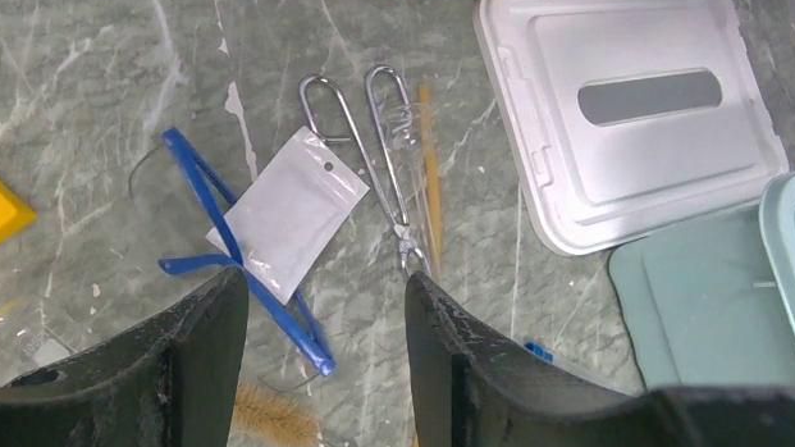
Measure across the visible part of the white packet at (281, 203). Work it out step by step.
Physical size ≈ 5.7 cm
Endpoints: (254, 181), (327, 242)
Size in the image = √((327 − 254)² + (242 − 181)²) = 95 px
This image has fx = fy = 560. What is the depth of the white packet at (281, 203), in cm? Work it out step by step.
Depth = focal length × physical size / size in the image = 560 × 5.7 / 95 = 33.6 cm
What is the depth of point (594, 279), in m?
0.41
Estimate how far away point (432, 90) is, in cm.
39.6
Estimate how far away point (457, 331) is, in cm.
9.9
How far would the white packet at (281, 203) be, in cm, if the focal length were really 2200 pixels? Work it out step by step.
Depth = focal length × physical size / size in the image = 2200 × 5.7 / 95 = 132.0 cm
